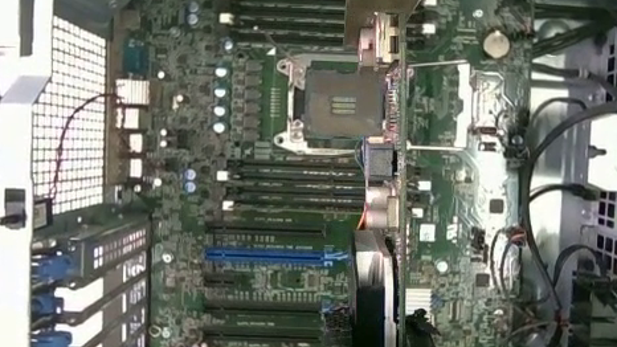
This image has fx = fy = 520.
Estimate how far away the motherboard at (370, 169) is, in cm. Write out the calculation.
Actual span ≈ 29.4 cm
Edges: (134, 189), (522, 157)
Apparent span = √((522 − 134)² + (189 − 157)²) = 389 px
Distance = focal length × actual span / apparent span = 520 × 29.4 / 389 = 39.3 cm
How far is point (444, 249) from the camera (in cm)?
40.3
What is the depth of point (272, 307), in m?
0.400
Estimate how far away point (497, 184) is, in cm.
40.2
